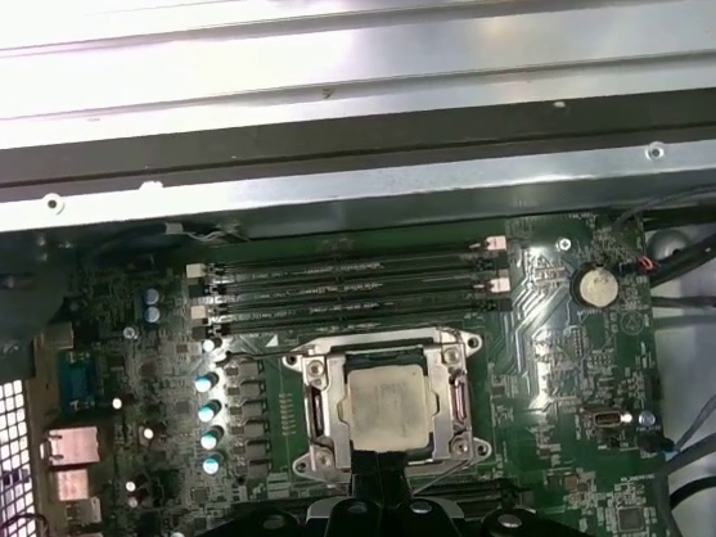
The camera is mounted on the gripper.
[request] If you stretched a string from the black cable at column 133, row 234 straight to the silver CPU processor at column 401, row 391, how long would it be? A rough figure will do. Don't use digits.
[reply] fourteen centimetres
